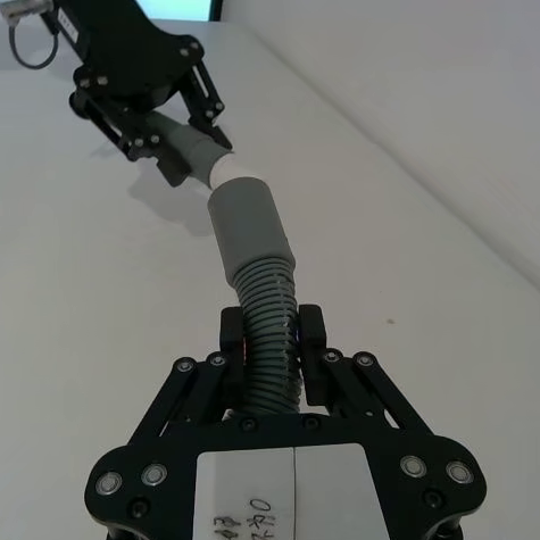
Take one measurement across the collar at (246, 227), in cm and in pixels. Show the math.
Actual size ~ 2.7 cm
Opposite edges: (216, 238), (279, 217)
Size in pixels = sqrt((279 - 216)**2 + (238 - 217)**2) = 66 px
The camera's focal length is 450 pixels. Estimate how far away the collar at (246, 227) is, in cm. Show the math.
Depth = focal length * actual size / size in pixels = 450 * 2.7 / 66 = 18.4 cm
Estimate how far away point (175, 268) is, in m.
0.339
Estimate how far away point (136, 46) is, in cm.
25.0
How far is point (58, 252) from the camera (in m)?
0.335
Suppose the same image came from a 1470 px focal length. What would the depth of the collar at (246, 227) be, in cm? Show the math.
Depth = focal length * actual size / size in pixels = 1470 * 2.7 / 66 = 60.1 cm
